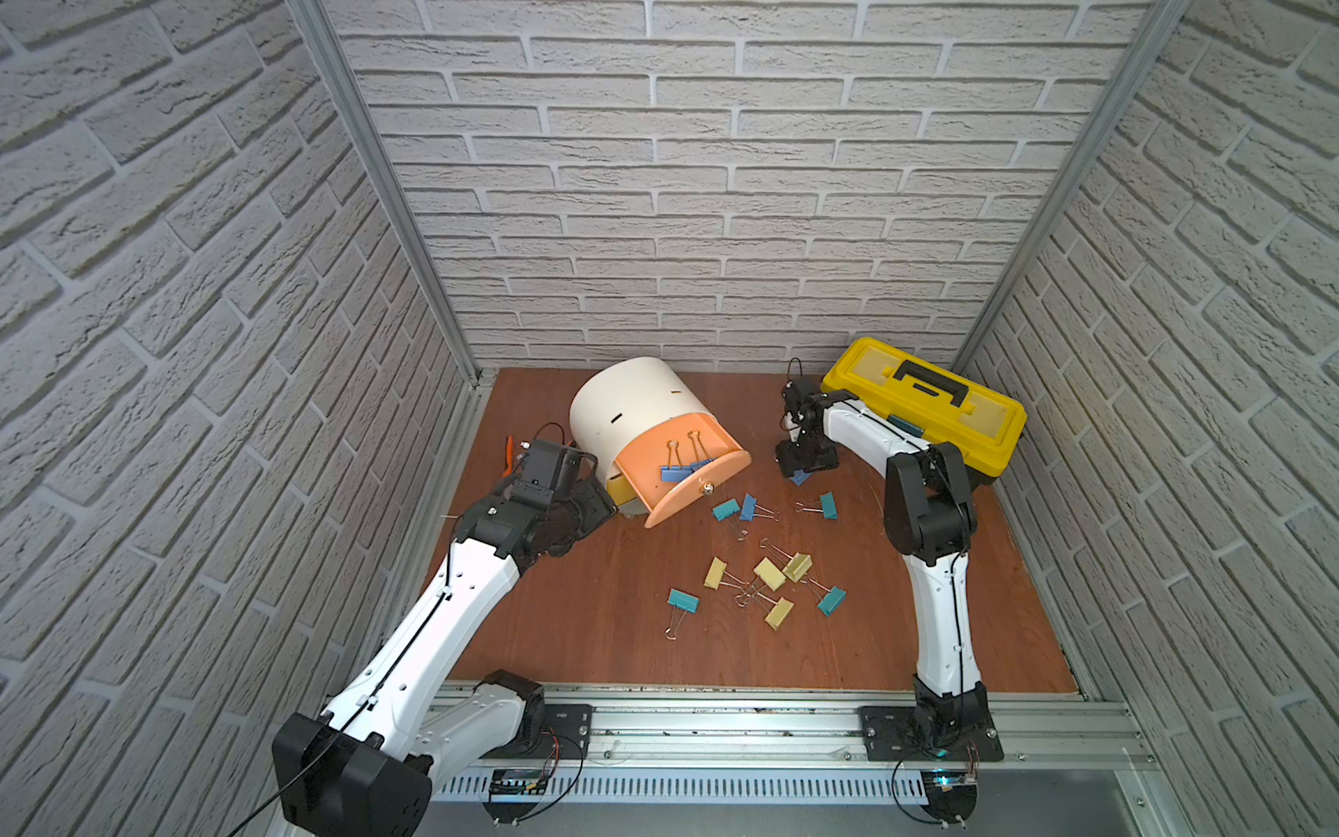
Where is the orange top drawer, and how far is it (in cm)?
(641, 465), 84.3 cm
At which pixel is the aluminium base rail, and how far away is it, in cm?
(742, 728), 77.2 cm
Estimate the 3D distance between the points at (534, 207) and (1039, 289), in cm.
97.7
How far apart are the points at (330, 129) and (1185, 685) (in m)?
1.470
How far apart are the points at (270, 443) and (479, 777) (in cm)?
54.2
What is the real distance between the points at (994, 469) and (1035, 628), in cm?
27.6
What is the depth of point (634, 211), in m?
0.952
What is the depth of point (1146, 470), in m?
0.741
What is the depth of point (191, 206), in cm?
54.4
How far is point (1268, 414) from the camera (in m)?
0.581
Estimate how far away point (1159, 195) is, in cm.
72.4
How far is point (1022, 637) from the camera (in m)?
0.854
